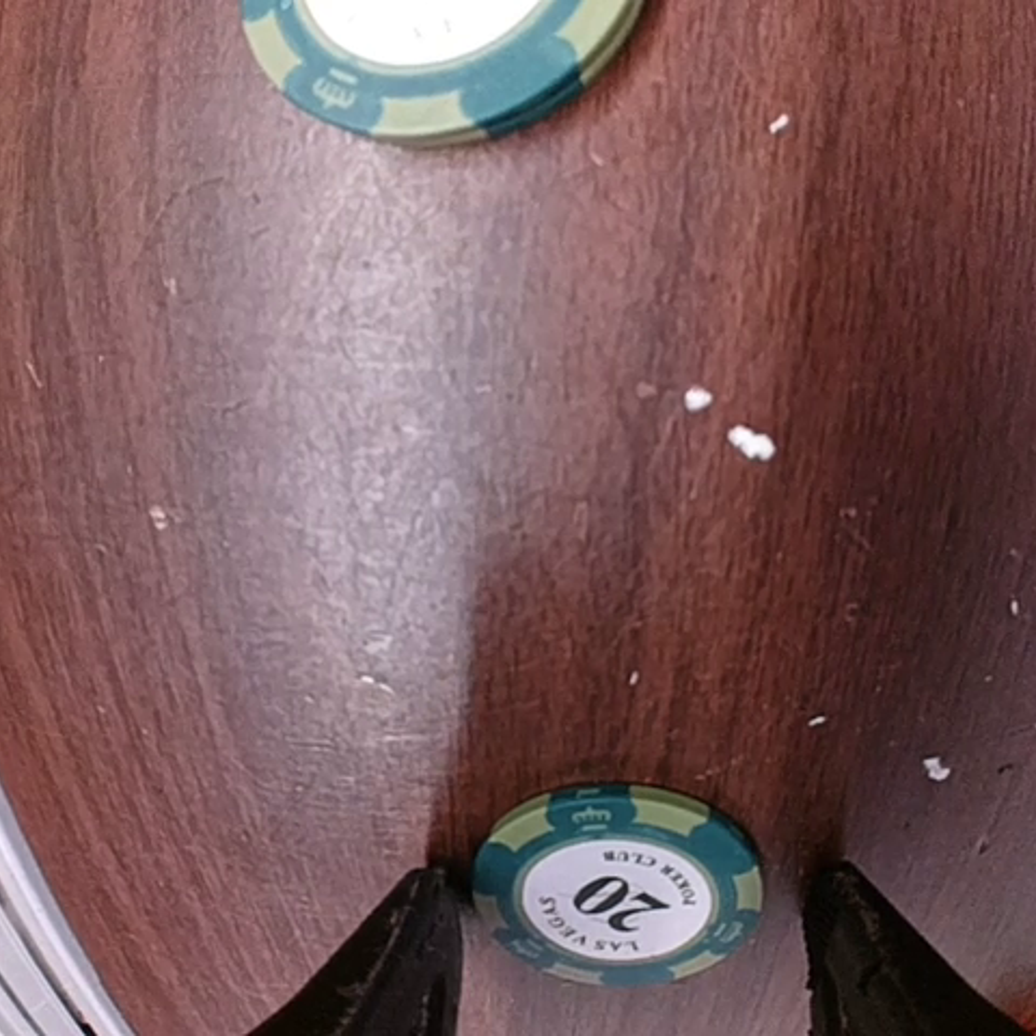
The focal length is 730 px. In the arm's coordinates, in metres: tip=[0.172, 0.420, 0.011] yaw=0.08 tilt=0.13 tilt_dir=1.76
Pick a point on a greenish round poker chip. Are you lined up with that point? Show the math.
Greenish round poker chip: at (611, 883)
Spot straight below the gripper: (631, 905)
Error right in the image ≈ -0.003 m
Error up in the image ≈ 0.006 m
Image right, in the arm's axes = (cos(yaw), sin(yaw)) = (cos(0.08), sin(0.08)) = (0.997, 0.080)
Image up, in the arm's axes = (-sin(yaw), cos(yaw)) = (-0.080, 0.997)
Move = error right × image right + error up × image up = -0.003 × (0.997, 0.080) + 0.006 × (-0.080, 0.997) = (-0.003, 0.006) m
Goal = tip + move = (0.172, 0.420) + (-0.003, 0.006) = (0.169, 0.426) m
Distance to move = √((-0.003)² + 0.006²) = 0.007 m
Lined up (within 0.02 m)? 0.007 < 0.02, so yes
